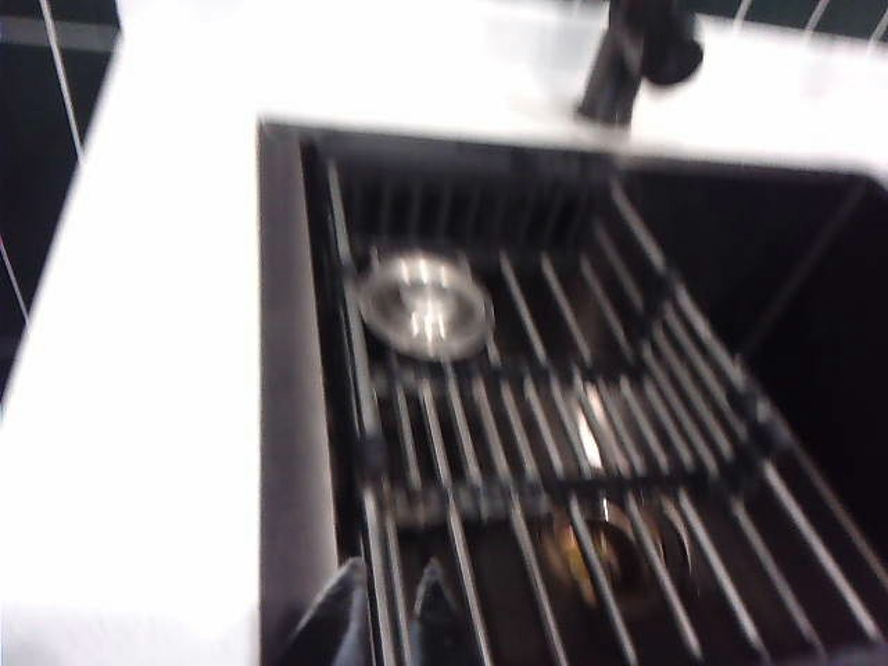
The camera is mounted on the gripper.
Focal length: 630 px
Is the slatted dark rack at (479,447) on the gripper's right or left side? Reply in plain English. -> To reach the slatted dark rack, the hand has to go right.
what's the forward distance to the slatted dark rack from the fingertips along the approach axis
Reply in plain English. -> The gripper's remaining advance to be level with the slatted dark rack is 20.5 cm.
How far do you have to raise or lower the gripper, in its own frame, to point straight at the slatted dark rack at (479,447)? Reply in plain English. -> The gripper's vertical error to the slatted dark rack at (479,447), expressed in its own frame, is 14.0 cm down.
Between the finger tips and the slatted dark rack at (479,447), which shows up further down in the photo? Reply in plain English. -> In the photo, the finger tips appear further down.
